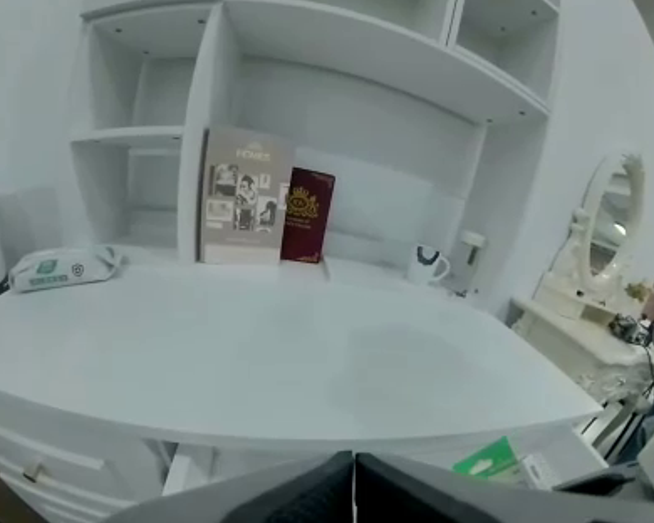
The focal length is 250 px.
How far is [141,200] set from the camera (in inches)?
25.67

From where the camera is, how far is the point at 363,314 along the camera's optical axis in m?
0.409

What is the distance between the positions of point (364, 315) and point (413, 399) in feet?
0.642

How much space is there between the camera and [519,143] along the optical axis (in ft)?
1.799

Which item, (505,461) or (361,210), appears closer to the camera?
(505,461)

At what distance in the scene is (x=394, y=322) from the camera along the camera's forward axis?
0.397 m

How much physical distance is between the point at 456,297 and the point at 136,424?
659mm

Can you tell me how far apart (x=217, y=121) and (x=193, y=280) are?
0.353 metres

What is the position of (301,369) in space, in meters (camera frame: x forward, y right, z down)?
(0.244, -0.029, 0.110)

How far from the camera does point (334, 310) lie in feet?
1.319

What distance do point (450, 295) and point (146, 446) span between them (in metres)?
0.649

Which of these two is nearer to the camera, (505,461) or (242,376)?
(505,461)

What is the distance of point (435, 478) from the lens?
2.37 inches

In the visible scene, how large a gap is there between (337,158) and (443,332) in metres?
0.532

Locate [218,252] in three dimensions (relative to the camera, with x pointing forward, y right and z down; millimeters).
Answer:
(537, -231, -26)

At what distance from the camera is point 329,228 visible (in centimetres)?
74.2

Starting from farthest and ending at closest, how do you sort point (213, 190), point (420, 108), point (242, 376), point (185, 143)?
point (420, 108) → point (213, 190) → point (185, 143) → point (242, 376)

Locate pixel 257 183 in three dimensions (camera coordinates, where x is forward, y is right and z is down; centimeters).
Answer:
(53.2, -14.3, -16.4)

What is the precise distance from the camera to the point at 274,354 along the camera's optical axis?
263 mm

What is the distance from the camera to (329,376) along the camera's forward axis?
239 mm

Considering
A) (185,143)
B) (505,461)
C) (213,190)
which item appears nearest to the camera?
(505,461)

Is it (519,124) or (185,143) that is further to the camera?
(519,124)

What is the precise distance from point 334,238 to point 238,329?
475 mm
